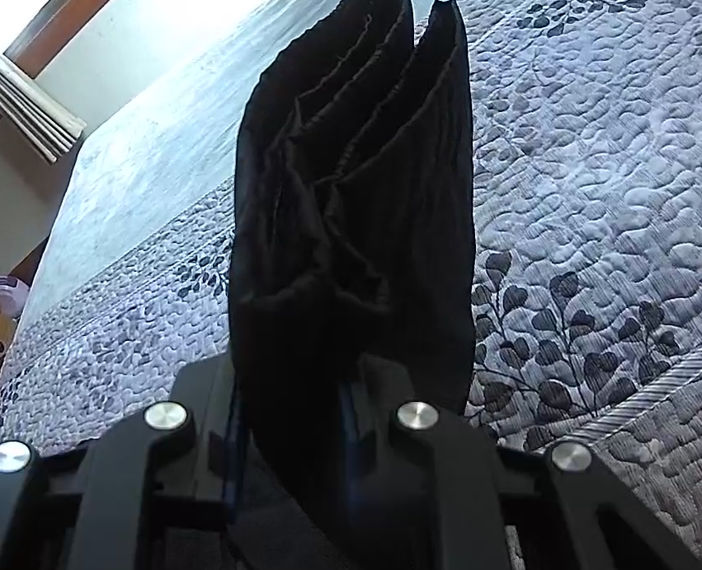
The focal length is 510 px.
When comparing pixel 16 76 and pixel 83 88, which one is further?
pixel 83 88

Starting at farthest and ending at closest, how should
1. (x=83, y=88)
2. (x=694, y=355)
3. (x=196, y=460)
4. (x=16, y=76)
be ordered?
(x=83, y=88), (x=16, y=76), (x=694, y=355), (x=196, y=460)

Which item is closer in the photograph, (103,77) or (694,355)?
(694,355)

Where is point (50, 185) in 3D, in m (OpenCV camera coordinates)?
(-1.553, -0.471, 2.253)

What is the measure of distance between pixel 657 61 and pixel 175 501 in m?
0.518

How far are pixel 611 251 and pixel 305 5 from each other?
1068mm

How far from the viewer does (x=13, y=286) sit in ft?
8.137

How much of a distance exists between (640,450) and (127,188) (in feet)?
3.860

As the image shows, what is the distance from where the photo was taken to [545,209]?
0.401 metres

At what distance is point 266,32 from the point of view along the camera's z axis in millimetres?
1173

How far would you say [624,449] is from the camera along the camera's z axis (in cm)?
28.1

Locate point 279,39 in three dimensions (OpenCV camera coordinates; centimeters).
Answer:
(-16.5, -58.5, 109.5)

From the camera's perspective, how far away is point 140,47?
1868 millimetres

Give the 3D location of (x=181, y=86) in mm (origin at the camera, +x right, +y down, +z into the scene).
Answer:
(-493, -572, 1330)

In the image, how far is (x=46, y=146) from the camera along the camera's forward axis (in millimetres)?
1930

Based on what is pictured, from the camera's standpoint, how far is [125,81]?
195.6 centimetres

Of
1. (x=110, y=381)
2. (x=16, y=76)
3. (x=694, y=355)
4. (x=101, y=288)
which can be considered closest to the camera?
(x=694, y=355)

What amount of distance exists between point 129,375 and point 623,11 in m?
0.774

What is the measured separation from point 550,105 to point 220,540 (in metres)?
0.512

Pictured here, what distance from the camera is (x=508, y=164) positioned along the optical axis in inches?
17.98

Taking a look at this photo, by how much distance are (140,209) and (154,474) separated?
1.047 m

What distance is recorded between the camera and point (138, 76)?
1949 mm

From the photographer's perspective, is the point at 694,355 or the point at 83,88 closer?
the point at 694,355
